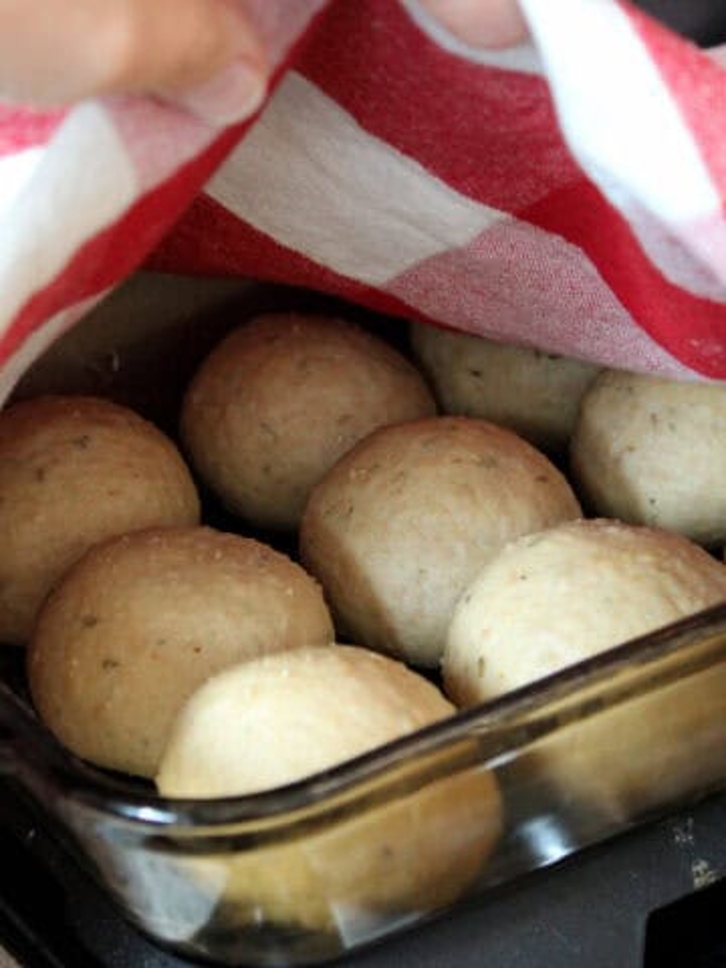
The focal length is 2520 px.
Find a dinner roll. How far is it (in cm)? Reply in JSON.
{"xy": [355, 835], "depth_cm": 44.0}
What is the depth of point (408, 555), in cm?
55.6
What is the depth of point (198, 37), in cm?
40.0
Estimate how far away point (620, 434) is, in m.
0.587
